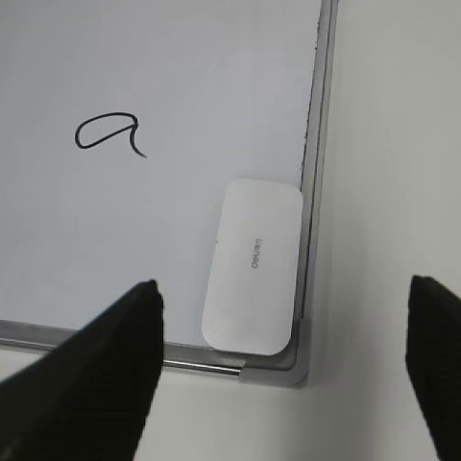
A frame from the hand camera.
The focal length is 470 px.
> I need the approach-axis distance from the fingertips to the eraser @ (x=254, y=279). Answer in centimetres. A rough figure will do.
18 centimetres
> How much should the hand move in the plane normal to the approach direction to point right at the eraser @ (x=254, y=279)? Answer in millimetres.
18 millimetres left / 105 millimetres down
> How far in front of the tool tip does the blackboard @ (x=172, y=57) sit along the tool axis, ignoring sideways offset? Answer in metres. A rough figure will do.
0.37 metres
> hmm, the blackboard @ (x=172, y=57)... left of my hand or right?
left
